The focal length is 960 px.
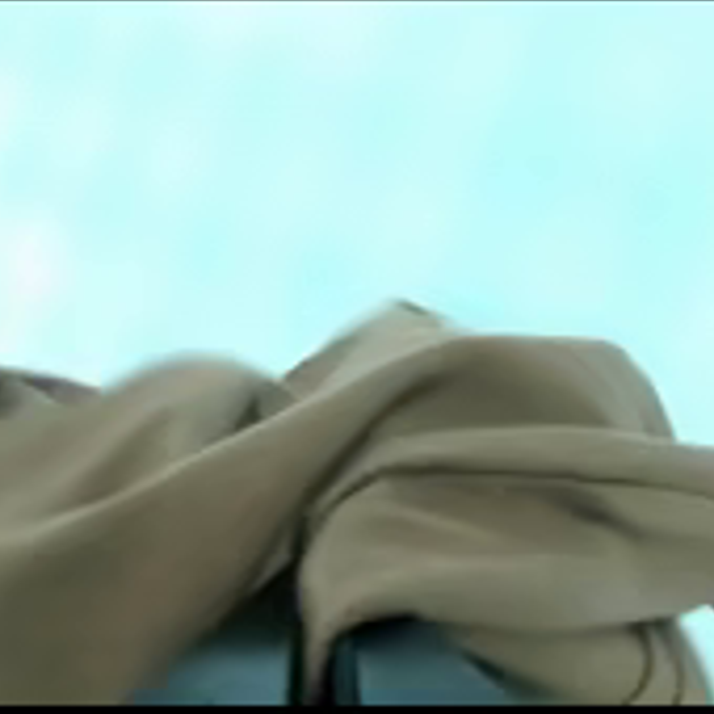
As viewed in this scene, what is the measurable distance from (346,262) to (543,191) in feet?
0.335

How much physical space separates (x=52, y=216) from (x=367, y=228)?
0.695 feet

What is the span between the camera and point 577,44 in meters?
0.446

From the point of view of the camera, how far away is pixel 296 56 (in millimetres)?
510

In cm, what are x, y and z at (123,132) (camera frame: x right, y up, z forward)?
(-13.5, 13.0, 55.9)

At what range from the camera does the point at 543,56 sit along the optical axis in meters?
0.452

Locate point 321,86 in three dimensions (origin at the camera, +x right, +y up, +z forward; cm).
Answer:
(-1.9, 13.9, 50.1)

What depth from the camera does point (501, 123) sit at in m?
0.458

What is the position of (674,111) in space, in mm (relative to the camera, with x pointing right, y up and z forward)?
(135, 105, 425)

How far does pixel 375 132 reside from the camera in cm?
48.5

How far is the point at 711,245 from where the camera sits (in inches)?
16.31

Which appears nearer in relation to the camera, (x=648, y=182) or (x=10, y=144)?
(x=648, y=182)

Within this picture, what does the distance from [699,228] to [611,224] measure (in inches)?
1.43

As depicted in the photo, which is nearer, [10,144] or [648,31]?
[648,31]

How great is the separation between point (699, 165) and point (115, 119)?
1.062 ft

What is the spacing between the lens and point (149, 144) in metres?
0.550

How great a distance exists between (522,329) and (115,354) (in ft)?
0.768

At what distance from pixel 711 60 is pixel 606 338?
12.2cm

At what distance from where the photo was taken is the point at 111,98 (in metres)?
0.564

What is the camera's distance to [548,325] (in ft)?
1.442
